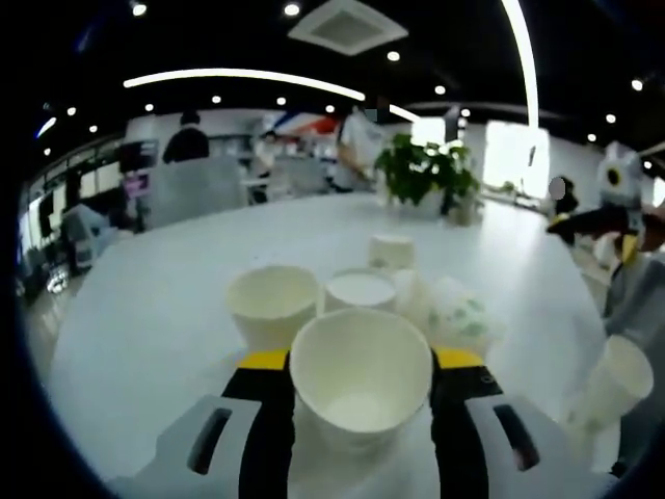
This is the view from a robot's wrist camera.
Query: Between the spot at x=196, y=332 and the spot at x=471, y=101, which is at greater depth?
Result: spot at x=471, y=101
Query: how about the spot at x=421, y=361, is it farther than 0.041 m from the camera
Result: Yep
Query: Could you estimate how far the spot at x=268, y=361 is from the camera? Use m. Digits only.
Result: 0.093
